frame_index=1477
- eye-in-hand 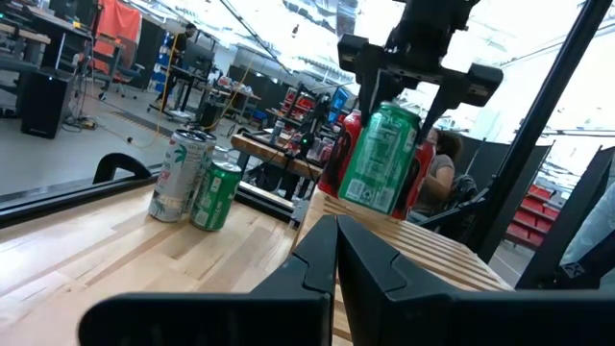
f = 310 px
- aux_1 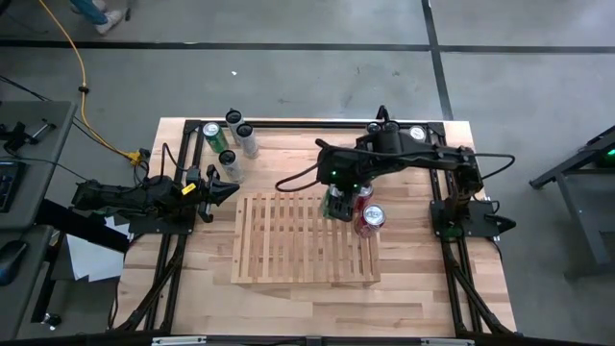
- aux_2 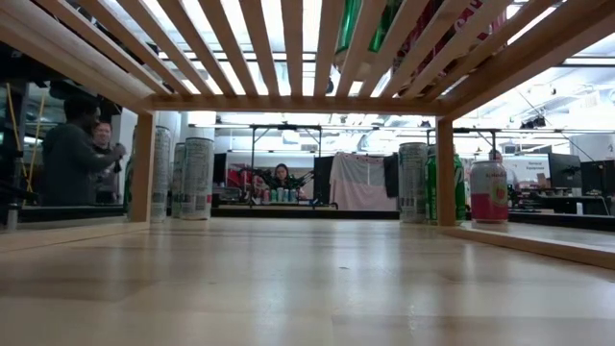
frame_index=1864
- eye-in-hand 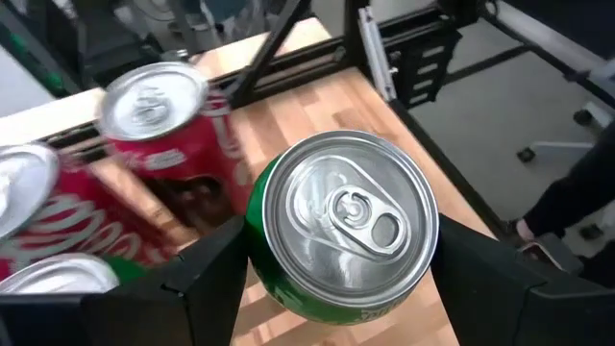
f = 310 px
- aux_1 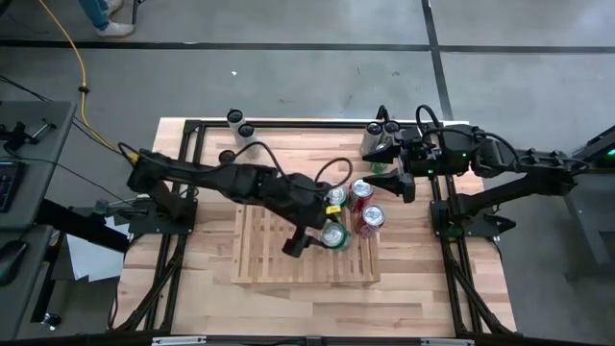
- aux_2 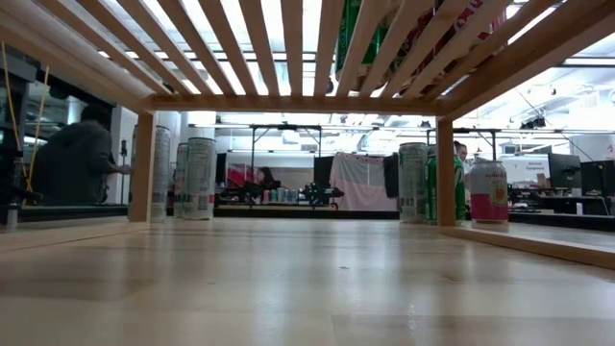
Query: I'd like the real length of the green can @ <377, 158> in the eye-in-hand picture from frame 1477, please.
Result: Probably 11.8 cm.
